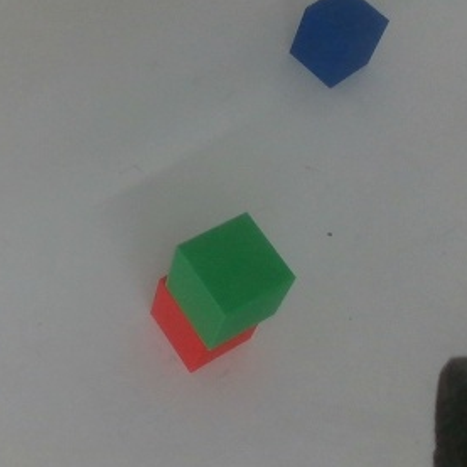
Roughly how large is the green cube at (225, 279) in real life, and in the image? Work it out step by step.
True size ≈ 6.6 cm
Edges: (182, 308), (274, 248)
Size in the image = √((274 − 182)² + (308 − 248)²) = 110 px
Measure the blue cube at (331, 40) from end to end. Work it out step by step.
True size ≈ 7.2 cm
Edges: (307, 68), (367, 1)
Size in the image = √((367 − 307)² + (68 − 1)²) = 90 px
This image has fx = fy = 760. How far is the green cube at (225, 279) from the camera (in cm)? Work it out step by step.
Depth = focal length × true size ÷ size in the image = 760 × 6.6 ÷ 110 = 45.6 cm
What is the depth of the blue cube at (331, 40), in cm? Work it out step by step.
Depth = focal length × true size ÷ size in the image = 760 × 7.2 ÷ 90 = 60.8 cm
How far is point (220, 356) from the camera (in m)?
0.508
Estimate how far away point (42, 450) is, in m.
0.461
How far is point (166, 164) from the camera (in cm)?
58.8
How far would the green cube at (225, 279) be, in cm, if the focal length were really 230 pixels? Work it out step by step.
Depth = focal length × true size ÷ size in the image = 230 × 6.6 ÷ 110 = 13.8 cm
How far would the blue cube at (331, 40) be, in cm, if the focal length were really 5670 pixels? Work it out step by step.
Depth = focal length × true size ÷ size in the image = 5670 × 7.2 ÷ 90 = 453.6 cm
